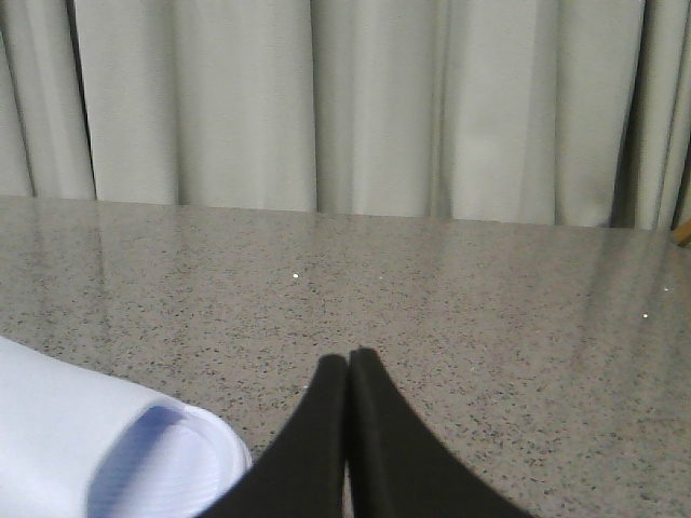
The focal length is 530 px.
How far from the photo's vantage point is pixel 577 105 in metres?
0.595

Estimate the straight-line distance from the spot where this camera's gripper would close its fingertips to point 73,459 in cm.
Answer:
11.9

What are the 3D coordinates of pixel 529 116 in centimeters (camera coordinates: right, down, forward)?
(19.9, -14.6, 58.8)

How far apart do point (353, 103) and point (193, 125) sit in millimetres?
187

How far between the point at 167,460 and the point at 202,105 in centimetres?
47.1

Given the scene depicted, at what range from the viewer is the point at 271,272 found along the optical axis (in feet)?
1.484

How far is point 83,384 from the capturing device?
21.8cm

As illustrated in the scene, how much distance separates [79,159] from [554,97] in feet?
1.783

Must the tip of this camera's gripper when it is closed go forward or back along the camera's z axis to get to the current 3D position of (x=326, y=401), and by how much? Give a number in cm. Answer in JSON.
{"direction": "back", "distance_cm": 2.7}

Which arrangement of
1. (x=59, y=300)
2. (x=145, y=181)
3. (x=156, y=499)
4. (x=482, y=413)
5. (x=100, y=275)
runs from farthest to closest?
(x=145, y=181), (x=100, y=275), (x=59, y=300), (x=482, y=413), (x=156, y=499)

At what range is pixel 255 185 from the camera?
0.631m

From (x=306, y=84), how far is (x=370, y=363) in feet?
1.740

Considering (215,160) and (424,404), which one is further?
(215,160)

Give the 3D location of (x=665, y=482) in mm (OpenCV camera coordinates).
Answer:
(143, 107, 241)

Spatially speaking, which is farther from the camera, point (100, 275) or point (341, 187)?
point (341, 187)

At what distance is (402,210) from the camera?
0.642m

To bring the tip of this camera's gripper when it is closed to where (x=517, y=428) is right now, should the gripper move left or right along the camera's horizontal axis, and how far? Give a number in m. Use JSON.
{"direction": "right", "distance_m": 0.085}

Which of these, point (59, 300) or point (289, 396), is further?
point (59, 300)

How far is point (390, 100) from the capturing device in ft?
1.954

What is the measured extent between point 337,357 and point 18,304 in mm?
349

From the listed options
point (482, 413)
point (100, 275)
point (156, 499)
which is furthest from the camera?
point (100, 275)

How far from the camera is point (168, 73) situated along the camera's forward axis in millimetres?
594

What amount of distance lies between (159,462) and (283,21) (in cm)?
47.6

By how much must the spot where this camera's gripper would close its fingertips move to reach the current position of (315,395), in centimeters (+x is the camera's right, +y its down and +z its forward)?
(-0.7, -0.6, -2.4)

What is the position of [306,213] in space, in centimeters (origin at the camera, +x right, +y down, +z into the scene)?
(-5.2, -4.1, 63.0)

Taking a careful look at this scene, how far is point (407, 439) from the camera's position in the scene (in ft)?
0.257

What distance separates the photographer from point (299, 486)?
67 mm
